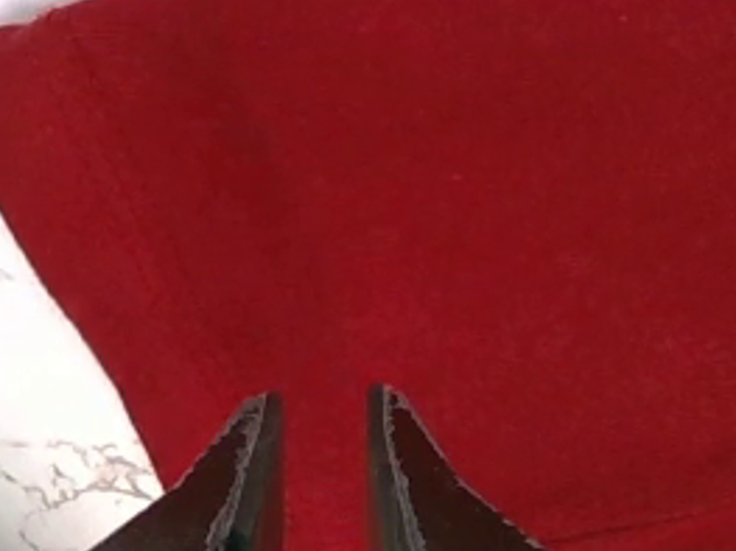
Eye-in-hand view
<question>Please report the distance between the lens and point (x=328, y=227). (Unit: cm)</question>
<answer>I'd estimate 18.1 centimetres.</answer>
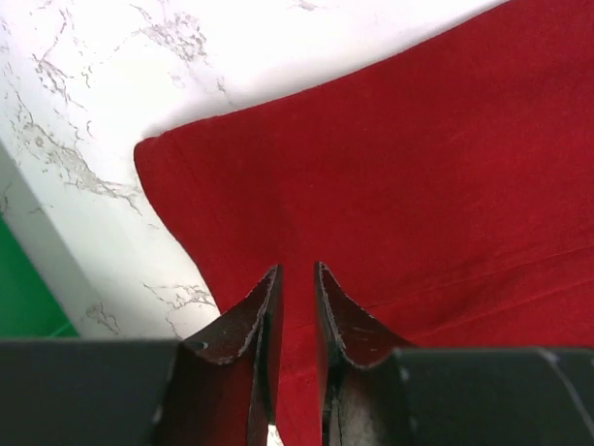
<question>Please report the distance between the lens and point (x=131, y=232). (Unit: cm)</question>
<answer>I'd estimate 19.3 centimetres.</answer>
